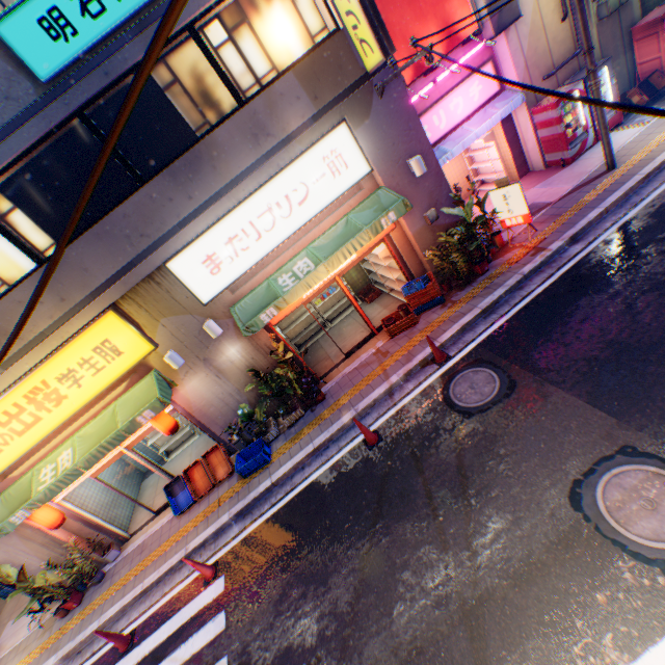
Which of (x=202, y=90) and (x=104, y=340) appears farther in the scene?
(x=104, y=340)

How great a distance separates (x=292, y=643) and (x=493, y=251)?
33.6ft

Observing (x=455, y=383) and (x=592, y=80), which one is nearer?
(x=455, y=383)

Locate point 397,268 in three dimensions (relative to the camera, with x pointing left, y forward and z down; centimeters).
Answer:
(-207, 1058, -203)

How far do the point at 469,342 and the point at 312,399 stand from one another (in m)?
4.64

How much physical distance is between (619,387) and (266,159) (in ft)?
26.8

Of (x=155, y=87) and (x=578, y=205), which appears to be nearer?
(x=155, y=87)

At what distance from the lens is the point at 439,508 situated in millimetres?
5734

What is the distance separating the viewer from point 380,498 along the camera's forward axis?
6520 mm

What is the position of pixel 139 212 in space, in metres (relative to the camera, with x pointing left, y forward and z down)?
(4.18, 7.20, -2.60)

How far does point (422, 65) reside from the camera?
9367 millimetres

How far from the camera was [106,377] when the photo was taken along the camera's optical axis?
27.1 feet

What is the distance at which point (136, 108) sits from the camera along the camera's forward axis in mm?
7117

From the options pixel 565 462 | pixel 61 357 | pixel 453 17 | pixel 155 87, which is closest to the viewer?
pixel 565 462

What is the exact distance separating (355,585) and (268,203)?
800cm

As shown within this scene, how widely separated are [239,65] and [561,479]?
10091mm

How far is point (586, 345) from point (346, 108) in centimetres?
721

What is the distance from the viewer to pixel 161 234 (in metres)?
7.46

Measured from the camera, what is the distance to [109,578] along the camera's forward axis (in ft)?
30.7

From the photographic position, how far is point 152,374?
27.7 ft

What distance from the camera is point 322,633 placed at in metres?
5.38

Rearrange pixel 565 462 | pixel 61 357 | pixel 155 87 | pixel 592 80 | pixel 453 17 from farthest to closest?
1. pixel 453 17
2. pixel 592 80
3. pixel 61 357
4. pixel 155 87
5. pixel 565 462

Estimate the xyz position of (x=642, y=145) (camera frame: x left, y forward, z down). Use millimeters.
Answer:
(-8905, 9547, -5355)
